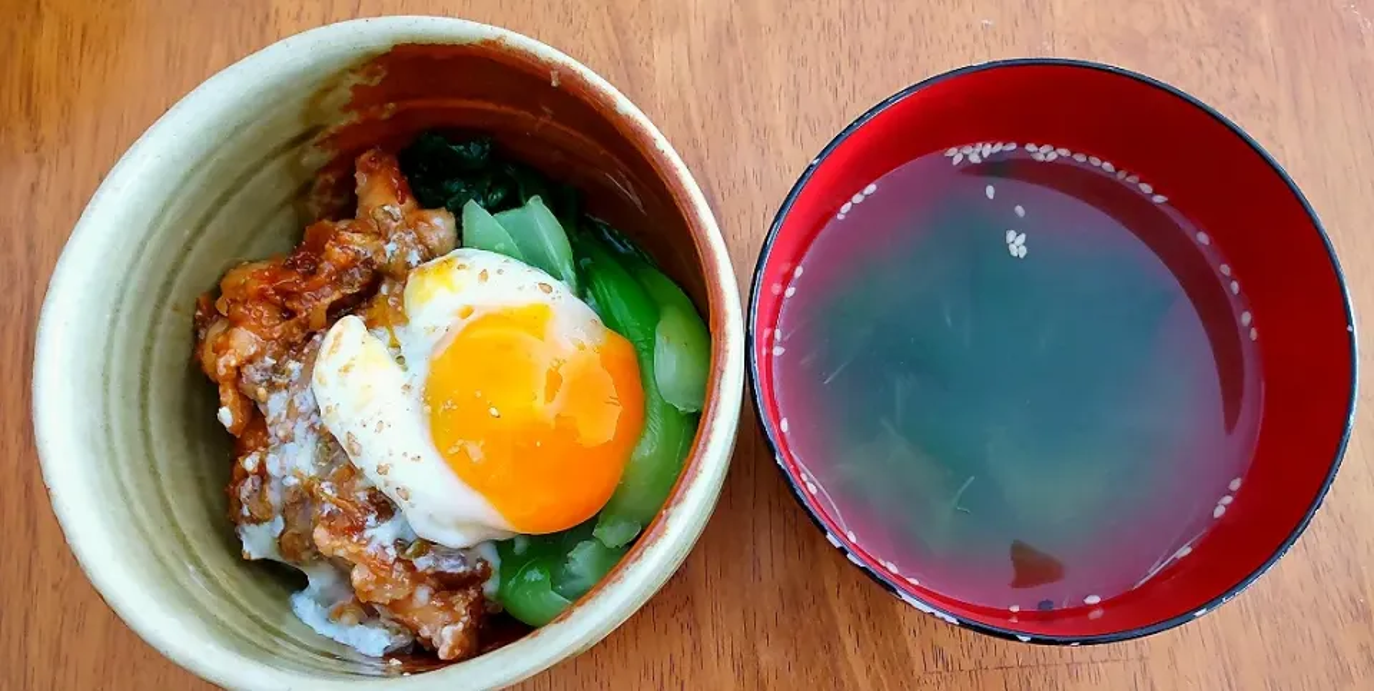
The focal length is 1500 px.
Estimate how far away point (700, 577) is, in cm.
34.1
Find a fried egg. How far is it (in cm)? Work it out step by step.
Position in the image: (484, 401)
Opposite edges: (315, 364), (639, 435)
Size in the image = √((639 − 315)² + (435 − 364)²) = 332 px
Real size ≈ 6.7 cm
Distance = focal length × real size ÷ size in the image = 1500 × 6.7 ÷ 332 = 30.3 cm
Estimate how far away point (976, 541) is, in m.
0.351
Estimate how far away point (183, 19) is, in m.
0.370
